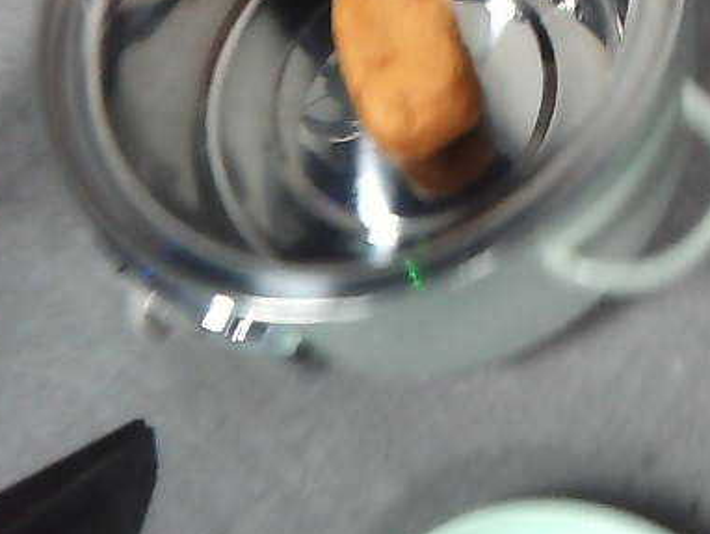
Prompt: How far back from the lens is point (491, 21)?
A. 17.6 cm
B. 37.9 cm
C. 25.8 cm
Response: B.

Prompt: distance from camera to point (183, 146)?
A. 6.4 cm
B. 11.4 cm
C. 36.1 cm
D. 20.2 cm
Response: C.

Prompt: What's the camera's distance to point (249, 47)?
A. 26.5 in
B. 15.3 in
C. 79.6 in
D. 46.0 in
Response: B.

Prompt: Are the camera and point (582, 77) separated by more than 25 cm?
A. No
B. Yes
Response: B.

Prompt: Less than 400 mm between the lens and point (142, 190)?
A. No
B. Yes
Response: B.

